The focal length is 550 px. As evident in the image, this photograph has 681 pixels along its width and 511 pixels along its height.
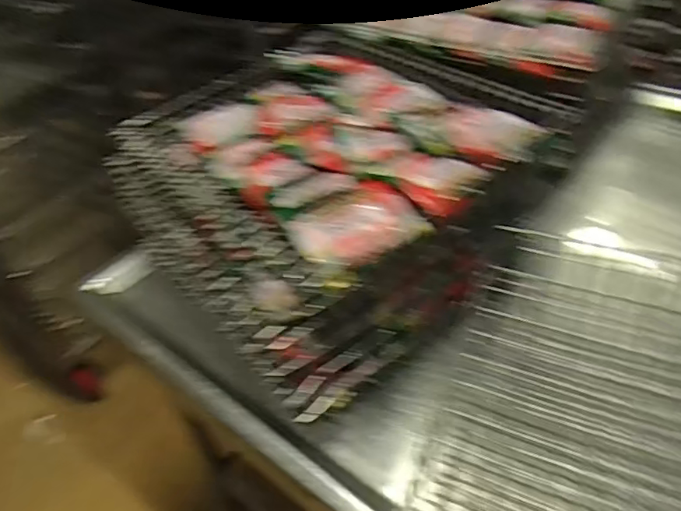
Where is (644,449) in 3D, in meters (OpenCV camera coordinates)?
(0.337, 0.215, 0.609)

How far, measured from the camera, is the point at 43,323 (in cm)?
163.4

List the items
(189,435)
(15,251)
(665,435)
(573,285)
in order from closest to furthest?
(665,435), (573,285), (189,435), (15,251)

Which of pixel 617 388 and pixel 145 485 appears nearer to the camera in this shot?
pixel 617 388

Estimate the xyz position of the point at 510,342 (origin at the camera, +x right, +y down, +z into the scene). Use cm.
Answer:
(22.1, 11.3, 71.7)

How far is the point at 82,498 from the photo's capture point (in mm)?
1446

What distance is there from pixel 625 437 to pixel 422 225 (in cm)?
33.5

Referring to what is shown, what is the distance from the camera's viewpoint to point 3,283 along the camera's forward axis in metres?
1.565

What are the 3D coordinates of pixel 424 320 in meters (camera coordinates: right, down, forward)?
(0.115, 0.088, 0.752)

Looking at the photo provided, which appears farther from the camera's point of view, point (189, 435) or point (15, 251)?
point (15, 251)

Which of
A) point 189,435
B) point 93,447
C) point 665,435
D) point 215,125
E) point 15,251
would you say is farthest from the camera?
point 93,447

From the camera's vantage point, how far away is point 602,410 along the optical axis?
650mm

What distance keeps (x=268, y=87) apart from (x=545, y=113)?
445 millimetres

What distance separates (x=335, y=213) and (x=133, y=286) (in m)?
0.501

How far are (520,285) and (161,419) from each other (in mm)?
1376

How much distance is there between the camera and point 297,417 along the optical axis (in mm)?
665

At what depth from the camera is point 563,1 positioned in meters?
1.005

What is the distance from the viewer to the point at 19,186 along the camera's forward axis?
1.533 m

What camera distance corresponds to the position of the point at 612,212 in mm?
980

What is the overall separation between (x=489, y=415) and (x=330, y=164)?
36.5cm

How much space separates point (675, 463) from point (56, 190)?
5.344 feet

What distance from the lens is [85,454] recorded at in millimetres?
1774

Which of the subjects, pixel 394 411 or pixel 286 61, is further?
pixel 286 61
